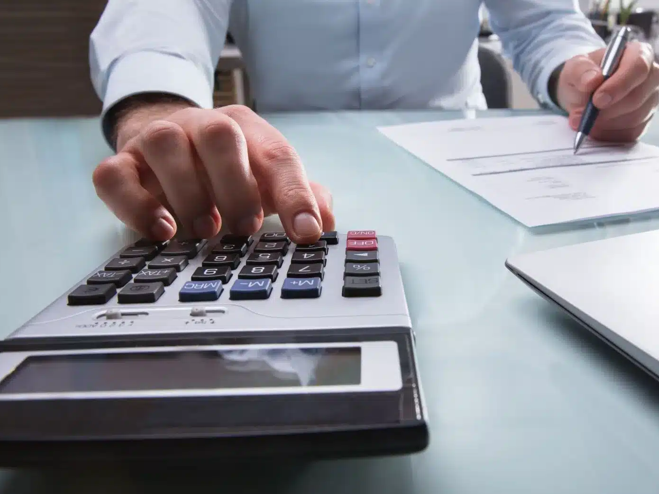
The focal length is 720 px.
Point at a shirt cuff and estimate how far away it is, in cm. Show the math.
Location: (154, 81)
Edge pixels: (105, 88), (211, 74)
Span in pixels = sqrt((211 - 105)**2 + (88 - 74)**2) = 107 px
Real span ~ 8.4 cm
Depth = focal length * real span / span in pixels = 720 * 8.4 / 107 = 56.5 cm
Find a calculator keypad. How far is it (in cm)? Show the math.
Location: (236, 269)
Edge pixels: (68, 296), (379, 259)
Span in pixels = sqrt((379 - 68)**2 + (296 - 259)**2) = 313 px
Real span ~ 13.6 cm
Depth = focal length * real span / span in pixels = 720 * 13.6 / 313 = 31.3 cm
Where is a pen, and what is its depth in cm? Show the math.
Location: (607, 73)
Edge pixels: (574, 152), (625, 25)
Span in pixels = sqrt((625 - 574)**2 + (152 - 25)**2) = 137 px
Real span ~ 11.6 cm
Depth = focal length * real span / span in pixels = 720 * 11.6 / 137 = 61.0 cm
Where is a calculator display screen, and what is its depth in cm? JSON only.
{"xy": [185, 370], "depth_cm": 25.3}
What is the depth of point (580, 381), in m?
0.278
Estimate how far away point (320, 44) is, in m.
0.858
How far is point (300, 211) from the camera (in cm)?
35.2
